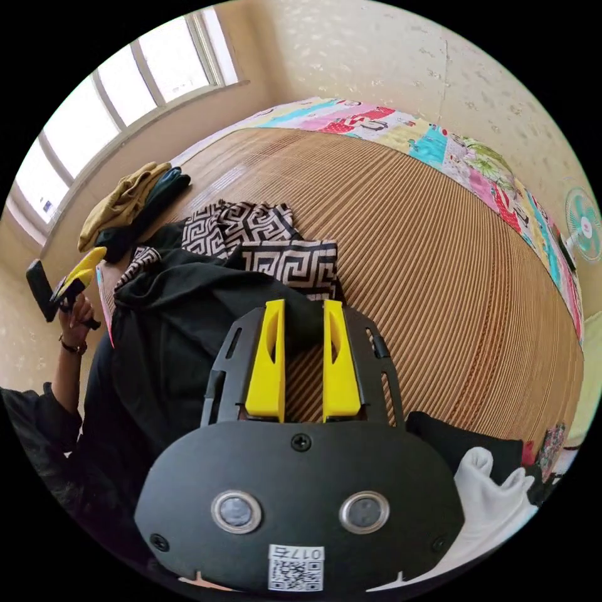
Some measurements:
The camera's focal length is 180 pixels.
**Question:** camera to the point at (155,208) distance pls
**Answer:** ~12.9 in.

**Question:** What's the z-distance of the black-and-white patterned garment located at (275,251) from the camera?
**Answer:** ~8.2 in.

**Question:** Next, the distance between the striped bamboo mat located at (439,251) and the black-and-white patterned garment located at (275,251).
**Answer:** ~9.9 in.

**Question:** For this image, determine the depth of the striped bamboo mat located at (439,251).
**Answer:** ~8.7 in.

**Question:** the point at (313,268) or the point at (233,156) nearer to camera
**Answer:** The point at (313,268).

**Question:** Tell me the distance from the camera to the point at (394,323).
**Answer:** ~7.7 in.

